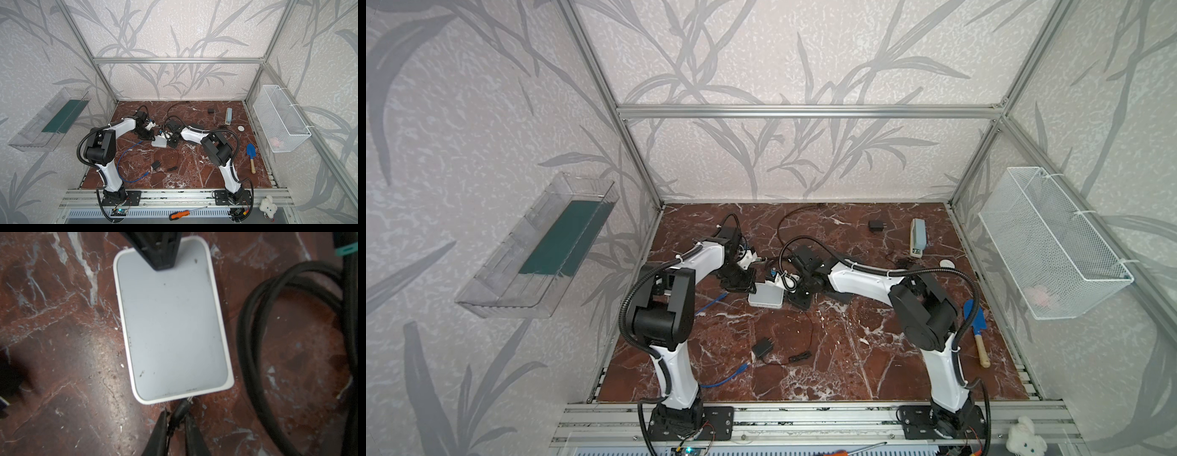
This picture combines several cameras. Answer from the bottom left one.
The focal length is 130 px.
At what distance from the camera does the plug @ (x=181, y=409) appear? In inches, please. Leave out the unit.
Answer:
4
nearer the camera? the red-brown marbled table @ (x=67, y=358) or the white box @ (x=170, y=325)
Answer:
white box
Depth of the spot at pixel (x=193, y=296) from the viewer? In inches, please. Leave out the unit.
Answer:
4
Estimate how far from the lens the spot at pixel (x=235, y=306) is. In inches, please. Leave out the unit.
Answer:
4
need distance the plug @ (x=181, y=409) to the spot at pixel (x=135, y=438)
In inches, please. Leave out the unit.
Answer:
2
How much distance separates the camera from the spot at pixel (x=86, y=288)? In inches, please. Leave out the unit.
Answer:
4
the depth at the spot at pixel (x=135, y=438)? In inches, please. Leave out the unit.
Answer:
4
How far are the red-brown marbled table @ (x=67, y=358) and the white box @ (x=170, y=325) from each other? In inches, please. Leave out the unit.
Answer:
4
